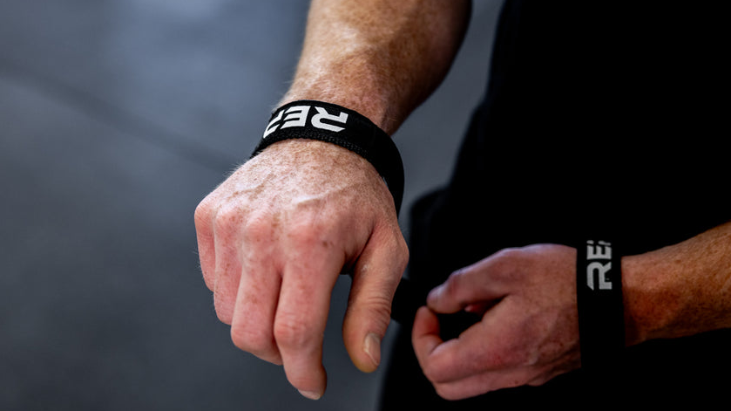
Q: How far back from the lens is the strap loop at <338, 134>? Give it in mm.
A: 397
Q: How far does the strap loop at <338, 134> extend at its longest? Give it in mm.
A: 72
